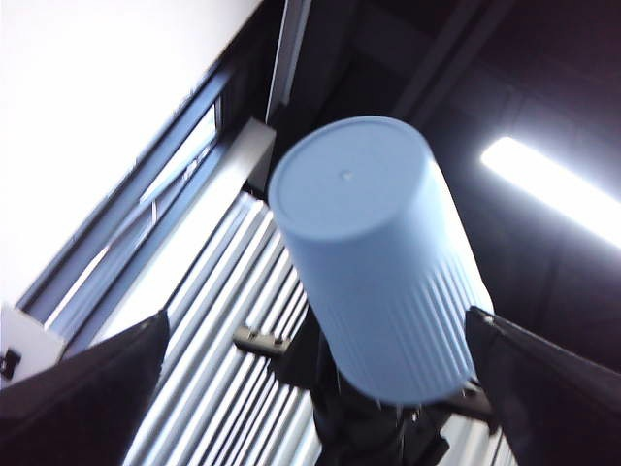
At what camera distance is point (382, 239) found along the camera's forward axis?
0.508 ft

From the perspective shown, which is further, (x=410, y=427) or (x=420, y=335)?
(x=410, y=427)

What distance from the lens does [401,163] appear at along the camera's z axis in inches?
6.60

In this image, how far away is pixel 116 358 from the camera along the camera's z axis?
0.102 meters

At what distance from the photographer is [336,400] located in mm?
289

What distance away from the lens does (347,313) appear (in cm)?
17.7

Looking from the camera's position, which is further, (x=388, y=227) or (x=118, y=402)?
(x=388, y=227)

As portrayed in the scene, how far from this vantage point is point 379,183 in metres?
0.165

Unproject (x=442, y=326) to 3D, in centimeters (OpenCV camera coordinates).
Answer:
(5.0, 3.7, 17.7)

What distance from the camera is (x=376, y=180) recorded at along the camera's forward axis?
16.7 cm

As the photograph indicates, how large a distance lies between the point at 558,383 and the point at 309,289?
0.109m

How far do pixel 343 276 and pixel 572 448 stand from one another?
92mm

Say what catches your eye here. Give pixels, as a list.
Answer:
- bright ceiling light (553, 189)

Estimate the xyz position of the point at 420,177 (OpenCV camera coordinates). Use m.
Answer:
(0.037, -0.020, 0.159)

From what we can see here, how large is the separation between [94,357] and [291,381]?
228mm

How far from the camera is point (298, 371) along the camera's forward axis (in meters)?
0.308

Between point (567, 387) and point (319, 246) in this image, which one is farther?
point (319, 246)
